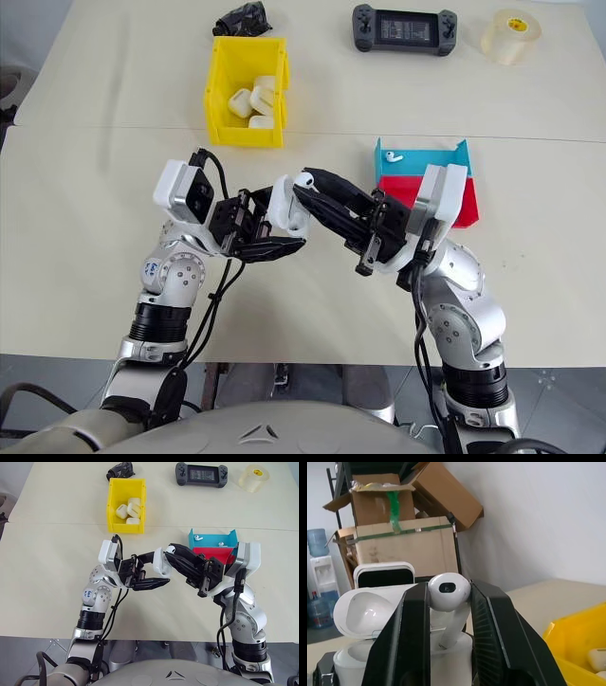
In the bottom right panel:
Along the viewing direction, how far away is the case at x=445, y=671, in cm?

10 cm.

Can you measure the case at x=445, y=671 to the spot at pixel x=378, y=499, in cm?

96 cm.

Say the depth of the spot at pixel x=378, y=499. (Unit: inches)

38 in.

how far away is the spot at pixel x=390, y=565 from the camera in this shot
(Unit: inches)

8 in.

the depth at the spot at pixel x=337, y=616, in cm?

12 cm.

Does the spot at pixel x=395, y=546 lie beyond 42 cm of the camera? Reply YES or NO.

YES.

